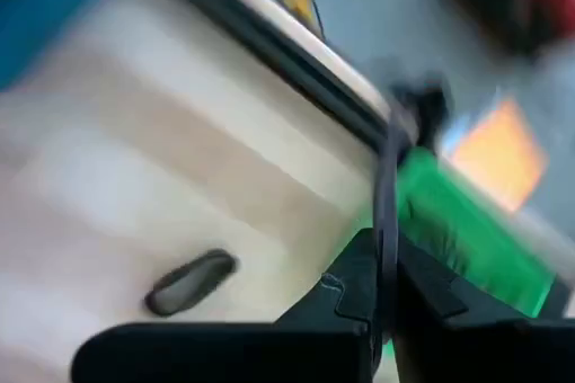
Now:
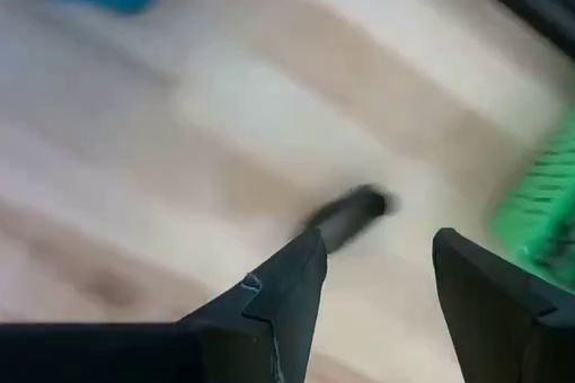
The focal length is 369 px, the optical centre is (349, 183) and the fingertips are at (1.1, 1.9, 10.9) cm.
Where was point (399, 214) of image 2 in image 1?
[242, 273]
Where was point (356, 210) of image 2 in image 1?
[208, 269]
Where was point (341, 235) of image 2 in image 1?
[191, 293]
